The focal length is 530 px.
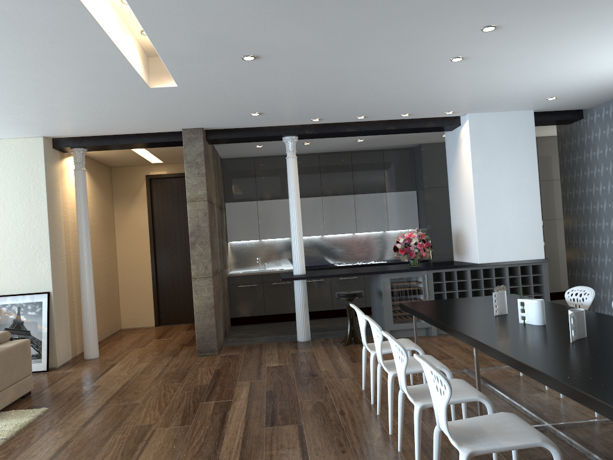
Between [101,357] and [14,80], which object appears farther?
[101,357]

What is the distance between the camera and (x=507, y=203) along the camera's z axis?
7.29 metres

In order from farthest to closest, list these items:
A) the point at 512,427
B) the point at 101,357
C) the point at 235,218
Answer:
1. the point at 235,218
2. the point at 101,357
3. the point at 512,427

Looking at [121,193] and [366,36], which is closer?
[366,36]

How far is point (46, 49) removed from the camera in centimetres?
398

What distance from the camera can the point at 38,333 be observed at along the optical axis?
6.73 metres

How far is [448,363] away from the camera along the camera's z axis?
5.69m

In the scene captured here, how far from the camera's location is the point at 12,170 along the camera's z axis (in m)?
6.84

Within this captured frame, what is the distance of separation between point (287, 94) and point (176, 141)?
229cm

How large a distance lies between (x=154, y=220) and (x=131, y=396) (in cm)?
511

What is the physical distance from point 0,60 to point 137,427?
3.11m

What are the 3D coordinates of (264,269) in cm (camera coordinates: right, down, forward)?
(-78, 74, 990)

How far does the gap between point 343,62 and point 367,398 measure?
9.83 ft

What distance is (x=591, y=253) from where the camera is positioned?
7709 millimetres

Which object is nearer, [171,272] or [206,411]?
[206,411]

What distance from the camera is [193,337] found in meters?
8.40

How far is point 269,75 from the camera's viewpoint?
4.99 meters

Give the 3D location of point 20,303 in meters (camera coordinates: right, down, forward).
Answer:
(-3.66, 0.94, 6.78)

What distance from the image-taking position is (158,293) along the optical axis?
9.90 metres

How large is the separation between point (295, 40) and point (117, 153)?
17.0 ft

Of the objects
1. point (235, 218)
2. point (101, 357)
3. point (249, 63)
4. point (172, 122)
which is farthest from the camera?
point (235, 218)

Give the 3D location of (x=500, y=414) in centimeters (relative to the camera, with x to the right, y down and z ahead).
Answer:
(103, 98, 282)

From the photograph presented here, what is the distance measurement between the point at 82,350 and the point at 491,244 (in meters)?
6.03
